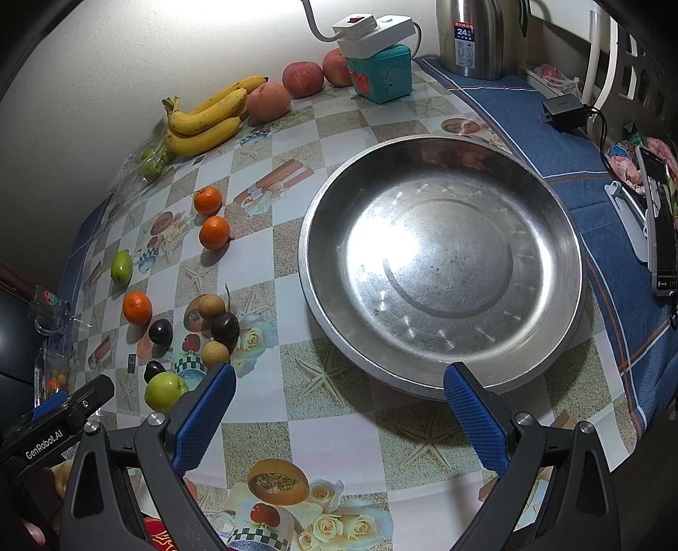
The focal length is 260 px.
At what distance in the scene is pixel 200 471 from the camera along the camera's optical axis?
6.81 inches

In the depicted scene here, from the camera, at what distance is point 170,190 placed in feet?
1.156

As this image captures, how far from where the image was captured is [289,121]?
0.335 meters

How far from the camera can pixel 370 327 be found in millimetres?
189

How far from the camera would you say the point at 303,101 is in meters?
0.362

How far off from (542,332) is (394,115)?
0.311 m

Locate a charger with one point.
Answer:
[566, 110]

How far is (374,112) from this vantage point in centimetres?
29.7

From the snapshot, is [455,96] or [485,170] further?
[455,96]

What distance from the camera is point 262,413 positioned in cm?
18.7

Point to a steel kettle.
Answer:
(470,38)

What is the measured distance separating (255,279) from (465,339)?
188 millimetres

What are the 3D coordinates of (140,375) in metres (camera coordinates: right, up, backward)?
(-0.234, -0.100, -0.231)

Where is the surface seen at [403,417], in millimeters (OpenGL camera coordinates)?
(46, -88, -162)

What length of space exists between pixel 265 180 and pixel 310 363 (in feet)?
0.730

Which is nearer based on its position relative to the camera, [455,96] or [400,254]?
[400,254]

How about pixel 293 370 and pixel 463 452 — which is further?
pixel 293 370

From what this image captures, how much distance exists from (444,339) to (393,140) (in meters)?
0.188

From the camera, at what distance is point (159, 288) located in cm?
27.3

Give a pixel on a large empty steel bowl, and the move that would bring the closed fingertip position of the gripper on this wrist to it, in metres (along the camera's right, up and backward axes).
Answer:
(440,263), offset (0.083, 0.059, -0.069)
